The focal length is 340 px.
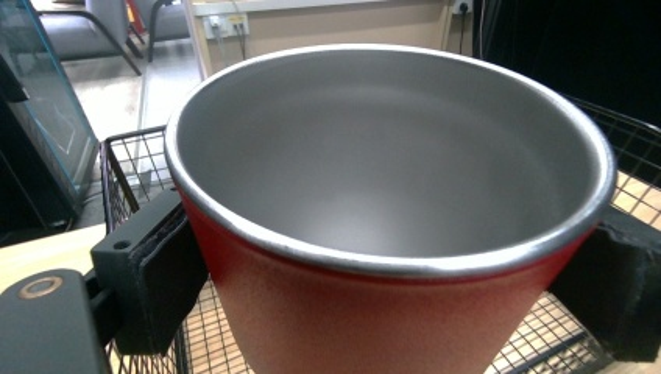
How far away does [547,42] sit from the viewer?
701 mm

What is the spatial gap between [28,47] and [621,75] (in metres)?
1.825

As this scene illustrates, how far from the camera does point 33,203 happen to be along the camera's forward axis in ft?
3.842

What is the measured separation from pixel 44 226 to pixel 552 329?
4.827 ft

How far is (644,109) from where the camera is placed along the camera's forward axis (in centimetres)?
60.9

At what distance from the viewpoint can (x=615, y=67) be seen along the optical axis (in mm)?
626

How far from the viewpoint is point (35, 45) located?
1327 mm

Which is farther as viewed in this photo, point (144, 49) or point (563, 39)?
point (144, 49)

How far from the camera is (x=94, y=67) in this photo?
2794 millimetres

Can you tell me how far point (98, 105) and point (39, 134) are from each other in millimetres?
1203

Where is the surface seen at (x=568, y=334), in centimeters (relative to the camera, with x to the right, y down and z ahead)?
(19.7, 12.2, 27.8)

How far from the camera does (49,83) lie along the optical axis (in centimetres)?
135.7

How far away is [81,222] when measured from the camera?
132.7cm

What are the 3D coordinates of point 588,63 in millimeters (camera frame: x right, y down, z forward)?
(505, -243, 657)

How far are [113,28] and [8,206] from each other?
144.9 centimetres

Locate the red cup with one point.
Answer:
(373, 310)

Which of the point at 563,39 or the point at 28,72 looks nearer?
the point at 563,39

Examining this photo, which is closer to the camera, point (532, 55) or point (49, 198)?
point (532, 55)
